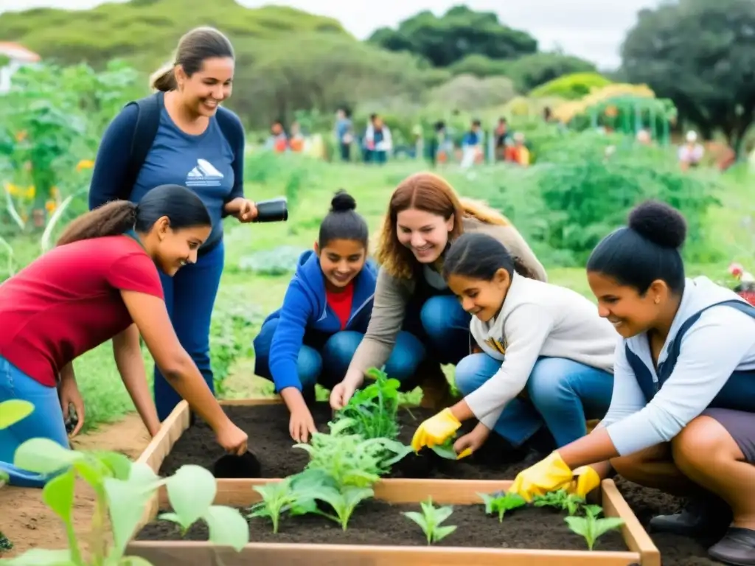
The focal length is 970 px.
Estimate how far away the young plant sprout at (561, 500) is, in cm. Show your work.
Opposite edges: (535, 496), (580, 509)
Physical span ~ 13.4 cm
Span in pixels = sqrt((580 - 535)**2 + (509 - 496)**2) = 47 px
Distance from the camera = focal length * physical span / span in pixels = 970 * 13.4 / 47 = 276.6 cm
